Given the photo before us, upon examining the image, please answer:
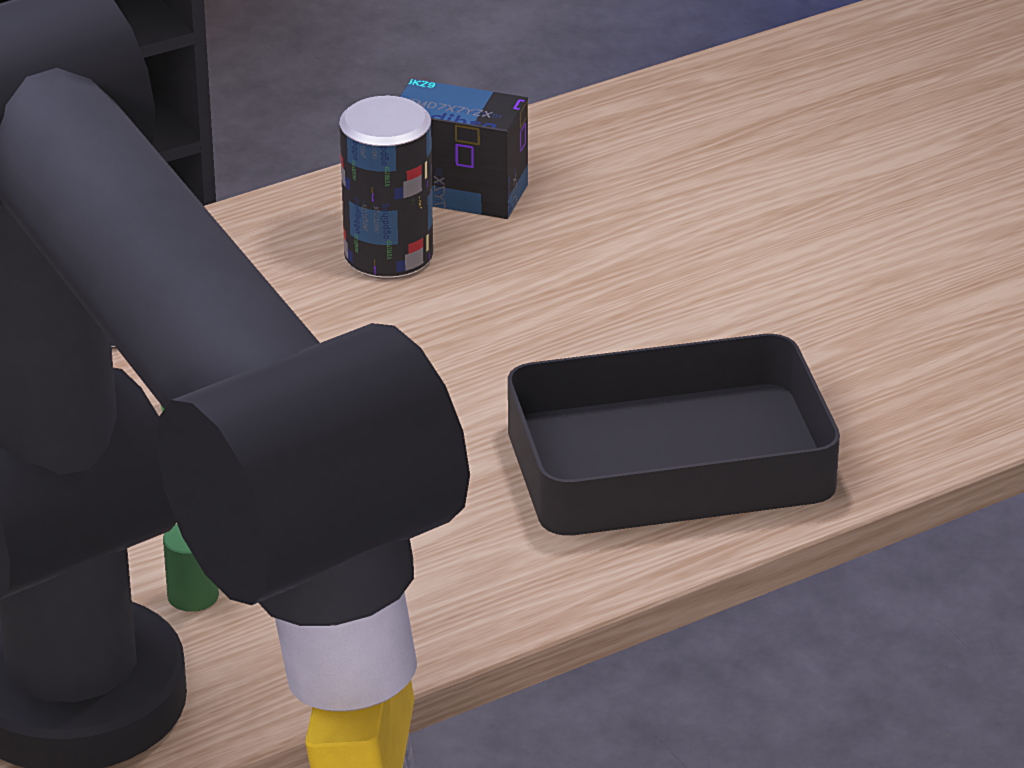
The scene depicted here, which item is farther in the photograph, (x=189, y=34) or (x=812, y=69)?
(x=189, y=34)

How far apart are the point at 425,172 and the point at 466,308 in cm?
10.3

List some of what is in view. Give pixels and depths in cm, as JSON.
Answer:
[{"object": "can", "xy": [386, 186], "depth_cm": 252.3}, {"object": "cylinder", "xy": [185, 576], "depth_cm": 224.3}]

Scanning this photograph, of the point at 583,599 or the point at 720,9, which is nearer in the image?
the point at 583,599

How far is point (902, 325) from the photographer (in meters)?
2.524

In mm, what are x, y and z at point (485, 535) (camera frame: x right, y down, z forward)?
(-18, 101, 2325)

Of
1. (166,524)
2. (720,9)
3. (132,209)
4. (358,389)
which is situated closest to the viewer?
(358,389)

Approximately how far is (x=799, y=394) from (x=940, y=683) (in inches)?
41.43

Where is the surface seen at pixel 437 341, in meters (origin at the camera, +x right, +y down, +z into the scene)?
(-0.053, -0.030, 2.509)

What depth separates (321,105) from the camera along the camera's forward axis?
4.312 m

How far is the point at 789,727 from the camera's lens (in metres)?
3.365

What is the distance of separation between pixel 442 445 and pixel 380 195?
2.788ft

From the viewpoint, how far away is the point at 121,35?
191.1 cm

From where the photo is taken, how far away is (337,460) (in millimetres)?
1670

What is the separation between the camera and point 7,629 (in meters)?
2.124

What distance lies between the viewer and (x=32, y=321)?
197.2 centimetres

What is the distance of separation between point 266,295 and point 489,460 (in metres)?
0.646

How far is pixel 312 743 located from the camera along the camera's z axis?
1742mm
